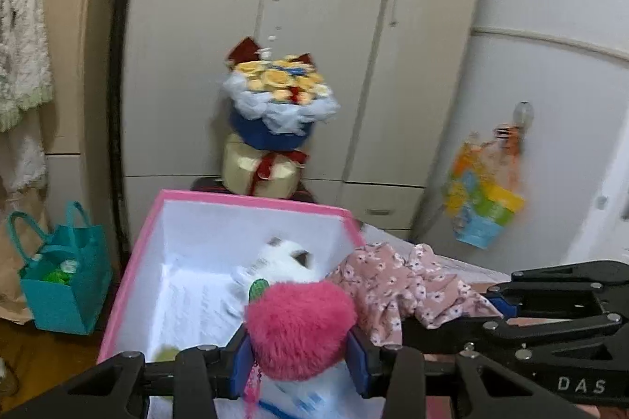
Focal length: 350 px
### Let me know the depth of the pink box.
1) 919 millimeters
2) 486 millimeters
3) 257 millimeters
3)

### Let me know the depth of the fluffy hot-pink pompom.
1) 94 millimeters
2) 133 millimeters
2)

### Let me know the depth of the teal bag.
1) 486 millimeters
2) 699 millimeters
2)

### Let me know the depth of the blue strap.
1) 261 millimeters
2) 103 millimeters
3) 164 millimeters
1)

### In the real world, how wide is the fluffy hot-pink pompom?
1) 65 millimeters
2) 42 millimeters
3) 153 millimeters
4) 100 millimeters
2)

